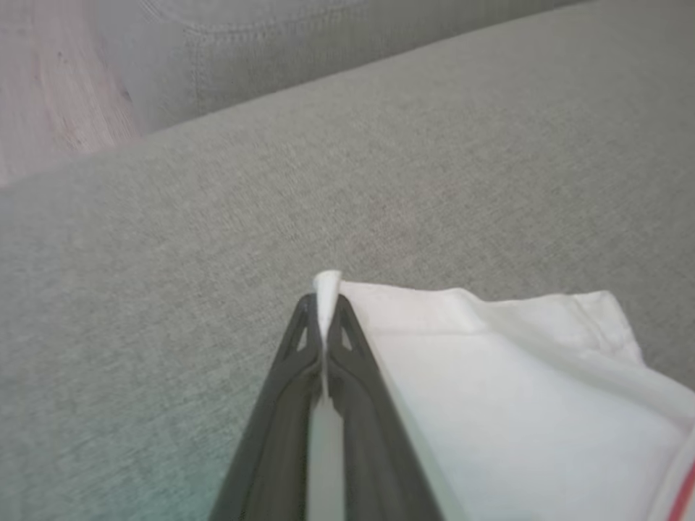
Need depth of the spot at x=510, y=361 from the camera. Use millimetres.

117 millimetres

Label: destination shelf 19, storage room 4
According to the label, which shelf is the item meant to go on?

The item is meant to go on shelf 19.

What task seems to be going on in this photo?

Picking up or handling white fabric

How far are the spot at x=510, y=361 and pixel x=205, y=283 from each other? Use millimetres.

109 millimetres

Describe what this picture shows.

A dark two-fingered gripper pinches a bit of white fabric lying on a grey upholstered surface, with a red edge visible at the lower right.

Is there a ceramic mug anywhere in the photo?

No, there is no mug.

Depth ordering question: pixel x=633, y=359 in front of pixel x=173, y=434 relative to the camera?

No

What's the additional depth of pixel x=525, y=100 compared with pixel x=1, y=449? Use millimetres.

104 millimetres

